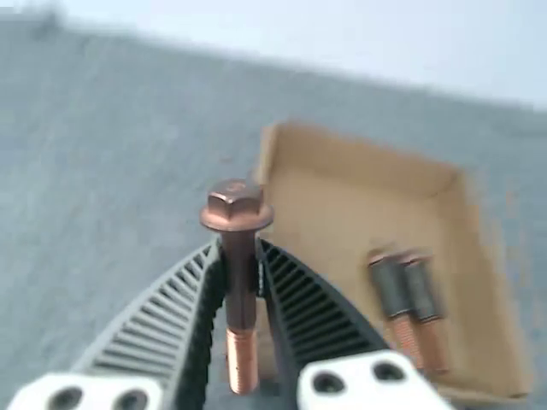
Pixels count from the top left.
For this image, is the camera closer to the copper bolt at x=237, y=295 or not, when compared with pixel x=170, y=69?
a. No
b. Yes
b.
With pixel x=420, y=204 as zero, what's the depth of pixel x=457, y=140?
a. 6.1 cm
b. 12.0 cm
a.
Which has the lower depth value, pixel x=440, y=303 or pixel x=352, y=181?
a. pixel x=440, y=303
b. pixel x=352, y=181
a.
